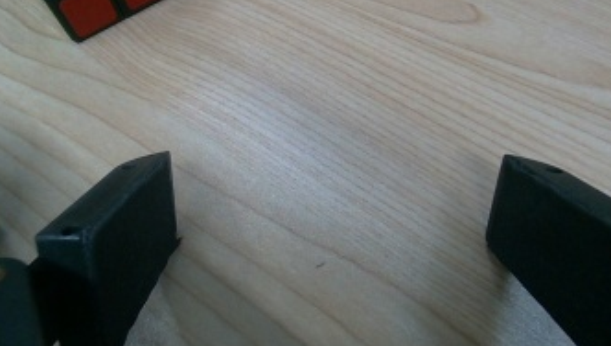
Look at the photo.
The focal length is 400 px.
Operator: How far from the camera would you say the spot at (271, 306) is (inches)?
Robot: Approximately 3.7 in.
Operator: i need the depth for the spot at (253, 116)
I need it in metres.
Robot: Approximately 0.117 m.
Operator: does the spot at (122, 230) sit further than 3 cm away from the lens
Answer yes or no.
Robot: Yes.
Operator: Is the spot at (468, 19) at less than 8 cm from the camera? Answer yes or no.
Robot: No.
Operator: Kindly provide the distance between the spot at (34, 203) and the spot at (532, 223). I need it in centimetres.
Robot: Approximately 11.9 cm.
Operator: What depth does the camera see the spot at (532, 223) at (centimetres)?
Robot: Approximately 7.9 cm.
